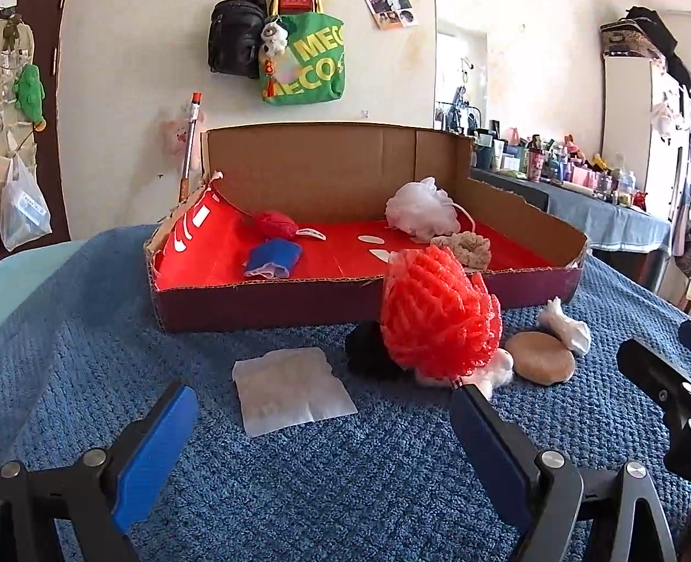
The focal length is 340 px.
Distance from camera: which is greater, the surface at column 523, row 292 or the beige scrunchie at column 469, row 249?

the beige scrunchie at column 469, row 249

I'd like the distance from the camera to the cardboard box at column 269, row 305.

~8.1 in

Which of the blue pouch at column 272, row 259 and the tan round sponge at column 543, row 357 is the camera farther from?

the blue pouch

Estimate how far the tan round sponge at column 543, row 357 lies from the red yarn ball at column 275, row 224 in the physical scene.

~11.6 in

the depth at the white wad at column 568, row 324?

~7.9 in

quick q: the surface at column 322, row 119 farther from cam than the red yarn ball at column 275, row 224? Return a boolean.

true

